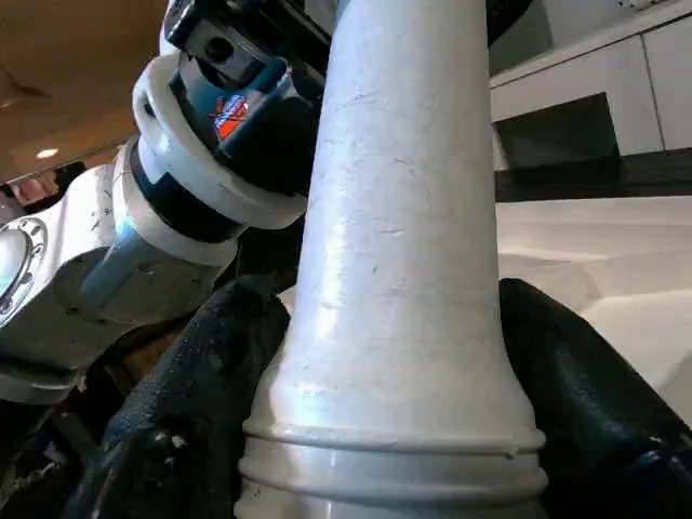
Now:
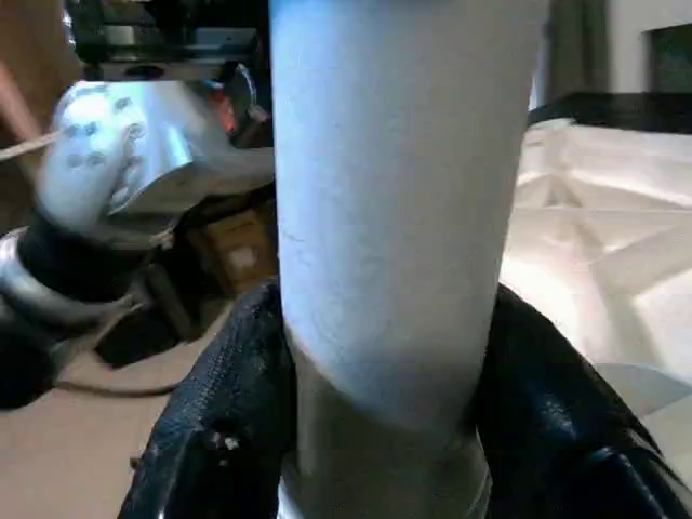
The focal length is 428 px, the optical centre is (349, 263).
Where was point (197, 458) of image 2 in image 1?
on the gripper
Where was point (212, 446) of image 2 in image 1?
on the gripper
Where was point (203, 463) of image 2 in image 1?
on the gripper
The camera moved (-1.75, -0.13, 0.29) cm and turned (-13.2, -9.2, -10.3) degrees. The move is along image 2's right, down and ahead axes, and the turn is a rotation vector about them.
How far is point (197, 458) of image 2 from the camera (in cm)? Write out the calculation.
Same point in image 1: it moves with the camera, so can't triangulate
Depth ≈ 5.9 cm
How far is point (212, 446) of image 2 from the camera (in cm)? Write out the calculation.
Same point in image 1: it moves with the camera, so can't triangulate
Depth ≈ 6.1 cm
